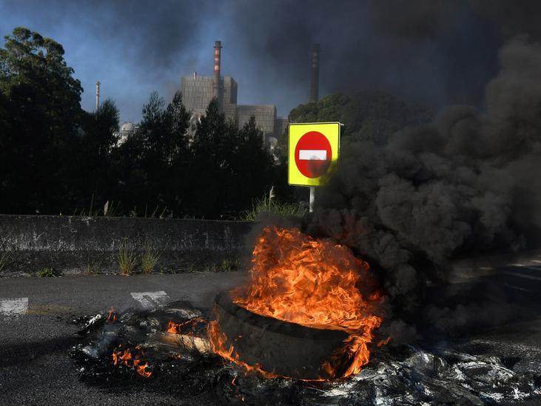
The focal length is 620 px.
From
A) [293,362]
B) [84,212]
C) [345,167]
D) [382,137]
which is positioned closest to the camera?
[293,362]

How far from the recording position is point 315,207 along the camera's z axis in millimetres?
4961

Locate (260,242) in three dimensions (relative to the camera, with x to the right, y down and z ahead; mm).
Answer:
(-75, 302, 4723)

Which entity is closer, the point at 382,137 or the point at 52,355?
the point at 52,355

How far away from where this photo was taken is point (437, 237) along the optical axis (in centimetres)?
450

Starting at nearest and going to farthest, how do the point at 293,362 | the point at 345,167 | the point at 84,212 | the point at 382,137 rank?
the point at 293,362 → the point at 345,167 → the point at 382,137 → the point at 84,212

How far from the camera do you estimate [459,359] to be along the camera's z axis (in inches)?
177

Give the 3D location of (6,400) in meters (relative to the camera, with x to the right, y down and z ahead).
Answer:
(-1.56, 1.17, 3.62)

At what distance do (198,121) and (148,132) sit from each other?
1417mm

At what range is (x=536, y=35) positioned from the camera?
3.93 m

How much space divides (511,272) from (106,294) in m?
6.11

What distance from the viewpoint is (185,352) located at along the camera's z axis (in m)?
4.51

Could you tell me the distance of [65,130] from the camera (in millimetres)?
16023

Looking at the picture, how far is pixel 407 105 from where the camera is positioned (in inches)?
186

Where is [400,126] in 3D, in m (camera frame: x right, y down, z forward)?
(1.06, -0.63, 5.13)

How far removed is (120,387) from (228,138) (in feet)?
31.5

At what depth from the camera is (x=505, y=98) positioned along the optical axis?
4.44 m

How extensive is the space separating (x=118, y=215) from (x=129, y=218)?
3347mm

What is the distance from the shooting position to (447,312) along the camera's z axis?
5.27 m

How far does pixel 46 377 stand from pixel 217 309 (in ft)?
4.17

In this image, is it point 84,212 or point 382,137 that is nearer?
point 382,137

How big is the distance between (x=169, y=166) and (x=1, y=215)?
512 cm
